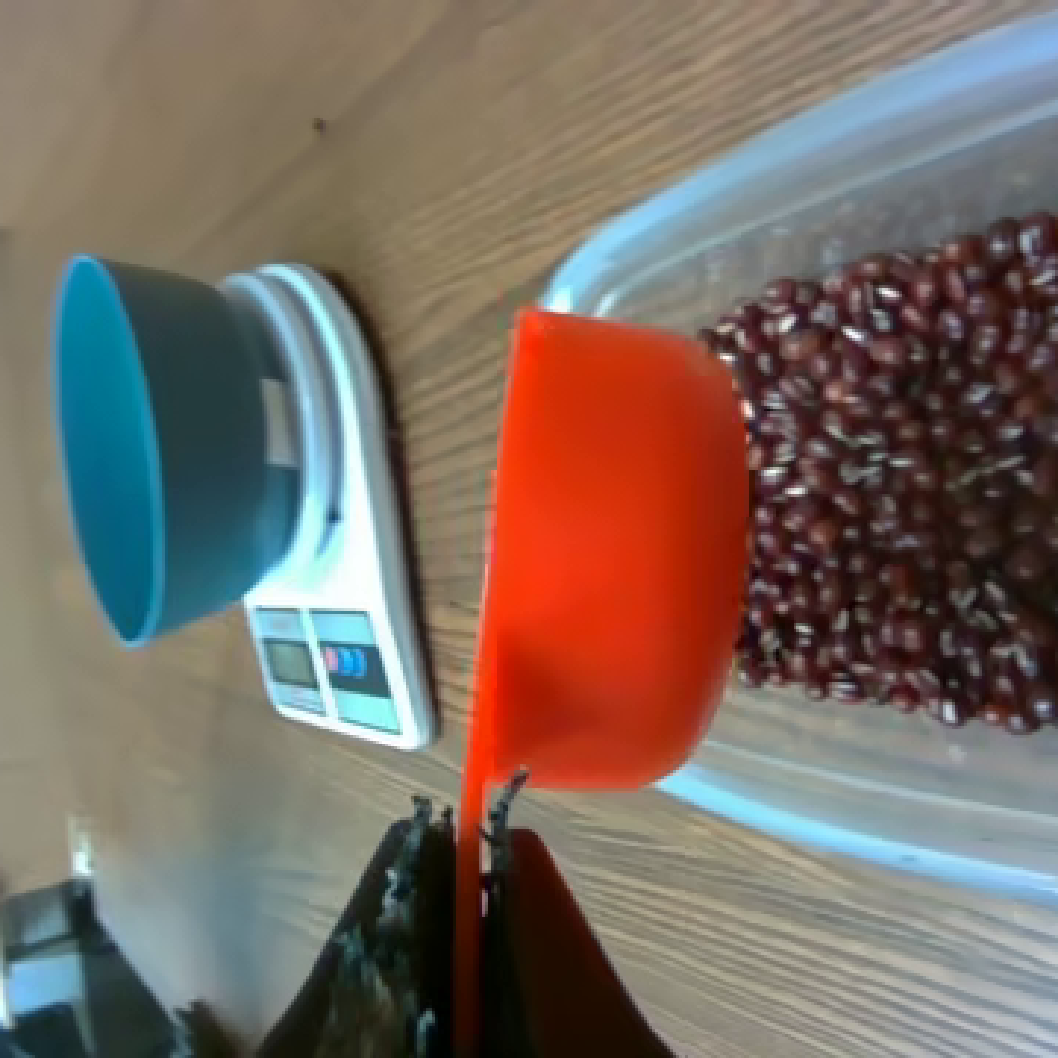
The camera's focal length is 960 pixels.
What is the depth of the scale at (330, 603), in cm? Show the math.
True size ≈ 21.7 cm
Edges: (278, 264), (351, 734)
Size in pixels = √((351 - 278)² + (734 - 264)²) = 476 px
Depth = focal length × true size / size in pixels = 960 × 21.7 / 476 = 43.8 cm
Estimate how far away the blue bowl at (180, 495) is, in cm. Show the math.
True size ≈ 14.0 cm
Edges: (144, 269), (205, 616)
Size in pixels = √((205 - 144)² + (616 - 269)²) = 352 px
Depth = focal length × true size / size in pixels = 960 × 14.0 / 352 = 38.2 cm
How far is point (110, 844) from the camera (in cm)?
100.4
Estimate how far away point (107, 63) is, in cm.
68.5
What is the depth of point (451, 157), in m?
0.351
